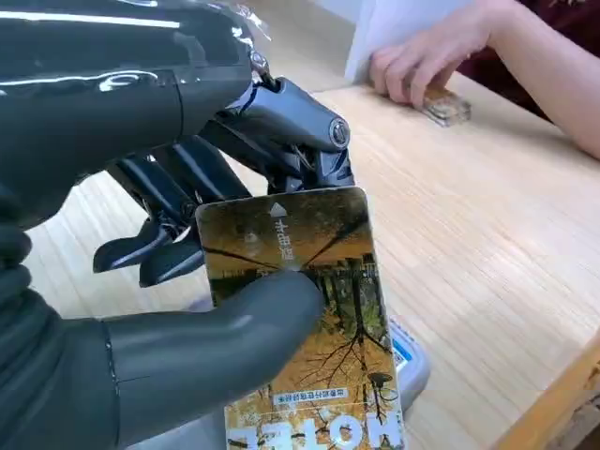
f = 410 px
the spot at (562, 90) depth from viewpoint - 0.36 metres
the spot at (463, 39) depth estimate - 0.37 metres
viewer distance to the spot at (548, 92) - 0.37 metres
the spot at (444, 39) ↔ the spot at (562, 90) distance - 0.11 metres
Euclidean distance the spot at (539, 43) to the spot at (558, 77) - 0.03 metres
